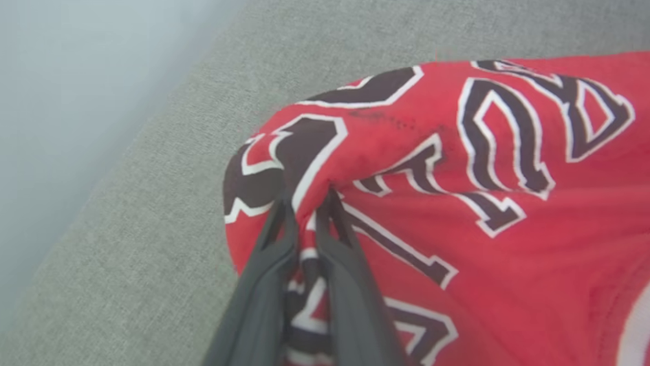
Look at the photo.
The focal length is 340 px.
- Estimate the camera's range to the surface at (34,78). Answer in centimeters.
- I'd estimate 26.4 centimeters.
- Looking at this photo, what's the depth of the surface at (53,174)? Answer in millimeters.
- The surface at (53,174) sits about 310 millimeters away.
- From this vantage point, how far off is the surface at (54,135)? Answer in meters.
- The camera is 0.298 meters from the surface at (54,135).
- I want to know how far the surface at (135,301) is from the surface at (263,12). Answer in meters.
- Close to 0.191 meters.
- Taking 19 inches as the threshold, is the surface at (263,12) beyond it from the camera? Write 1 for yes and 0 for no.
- 0
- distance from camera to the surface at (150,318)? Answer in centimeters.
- It's roughly 17.0 centimeters from the lens.
